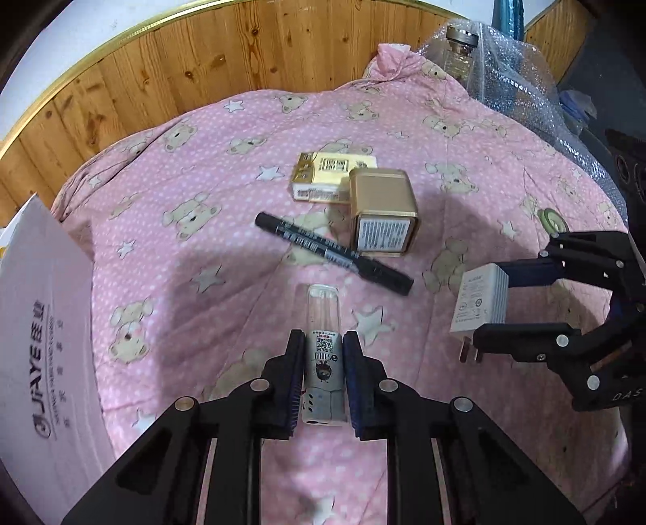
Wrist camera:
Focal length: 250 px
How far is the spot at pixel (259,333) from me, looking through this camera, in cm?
I'd estimate 15.9 cm.

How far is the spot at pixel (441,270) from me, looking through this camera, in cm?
I'd estimate 17.8 cm.

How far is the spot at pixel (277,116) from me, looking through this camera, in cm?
I'd estimate 30.7 cm.

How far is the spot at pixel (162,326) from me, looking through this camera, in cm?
I'd estimate 16.1 cm.

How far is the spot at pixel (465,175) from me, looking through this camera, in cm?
I'd estimate 23.9 cm.

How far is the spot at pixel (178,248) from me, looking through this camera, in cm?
I'd estimate 19.9 cm.

